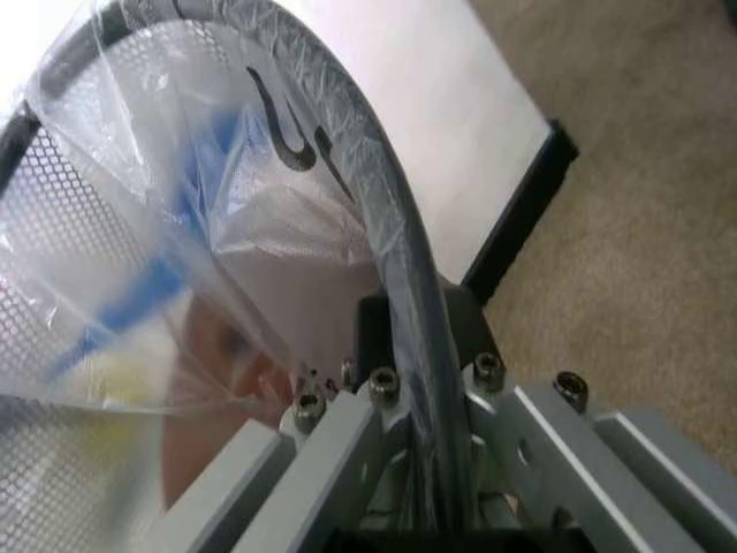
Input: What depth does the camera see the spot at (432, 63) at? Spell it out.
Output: forty-four centimetres
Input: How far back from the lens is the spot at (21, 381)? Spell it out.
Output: seventeen centimetres
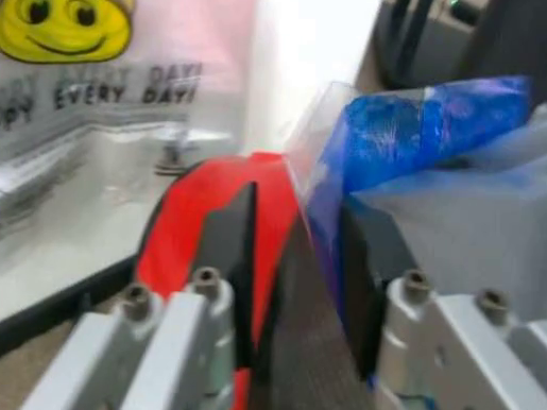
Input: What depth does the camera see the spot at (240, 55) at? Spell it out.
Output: thirty-five centimetres
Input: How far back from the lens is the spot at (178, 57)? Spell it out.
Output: thirty-three centimetres
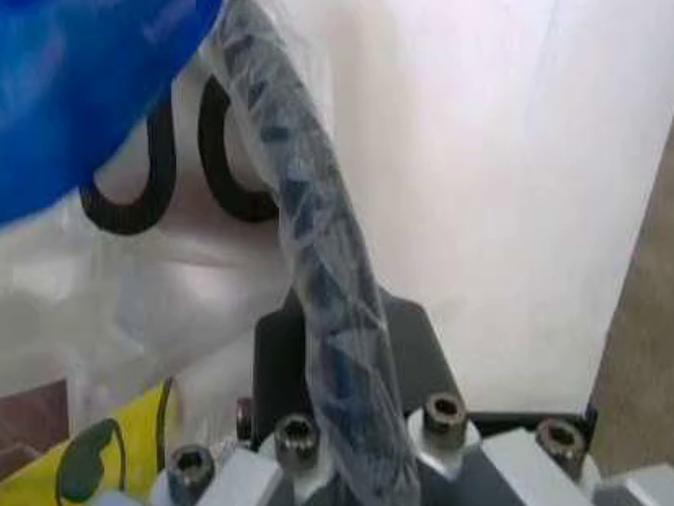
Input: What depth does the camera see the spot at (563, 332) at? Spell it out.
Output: fifty-eight centimetres
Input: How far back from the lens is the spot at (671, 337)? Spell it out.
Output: eighty-four centimetres
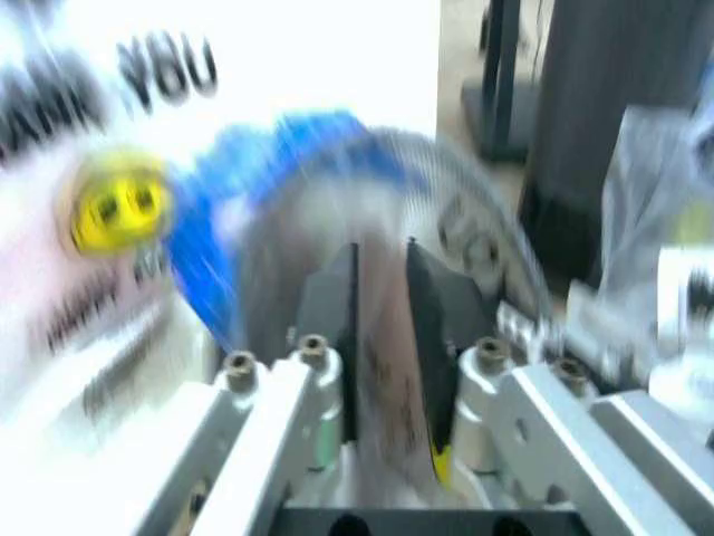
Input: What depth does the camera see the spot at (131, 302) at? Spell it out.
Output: thirty-nine centimetres
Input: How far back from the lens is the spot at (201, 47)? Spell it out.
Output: thirty-three centimetres
